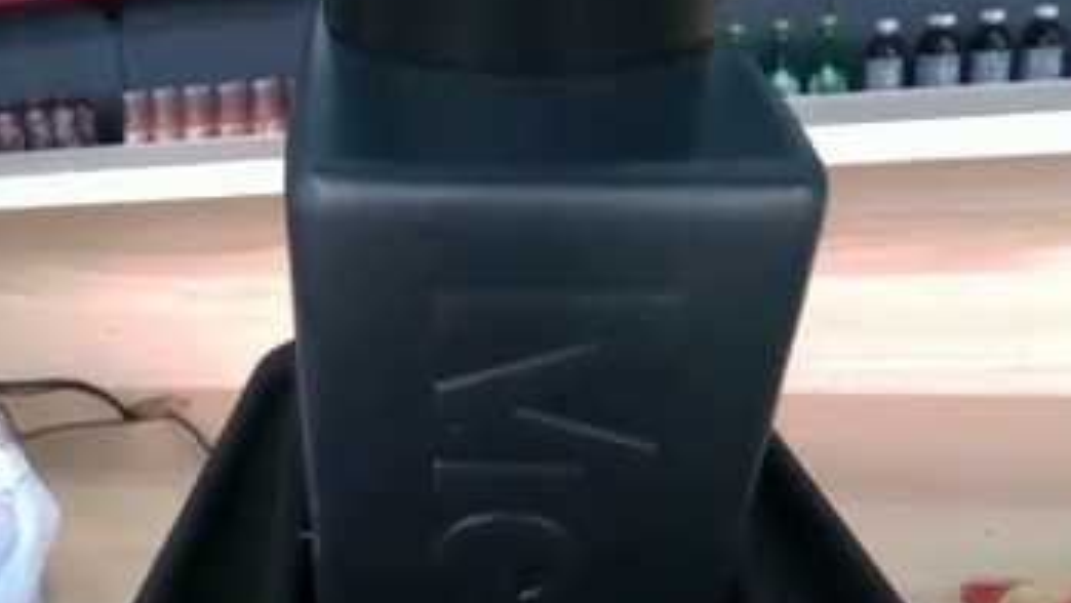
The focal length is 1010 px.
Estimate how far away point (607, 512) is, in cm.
7.7
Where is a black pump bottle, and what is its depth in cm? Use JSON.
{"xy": [558, 173], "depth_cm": 6.2}
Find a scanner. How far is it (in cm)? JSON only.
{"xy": [512, 518], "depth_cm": 7.7}
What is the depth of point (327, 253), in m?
0.064
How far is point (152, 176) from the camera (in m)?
0.526
